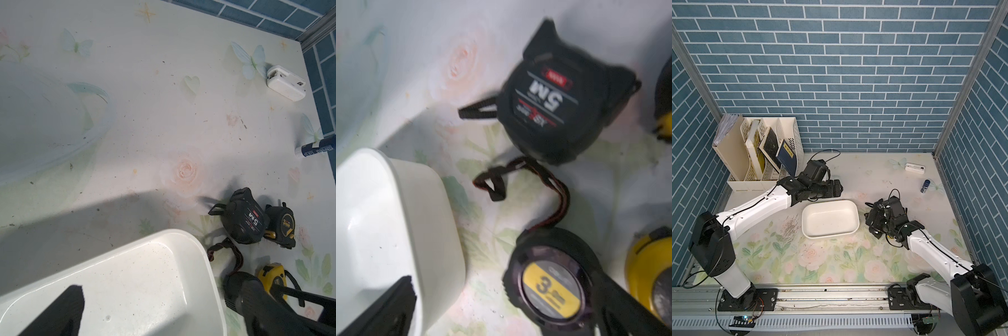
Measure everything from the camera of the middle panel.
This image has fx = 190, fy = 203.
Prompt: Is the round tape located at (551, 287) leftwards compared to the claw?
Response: No

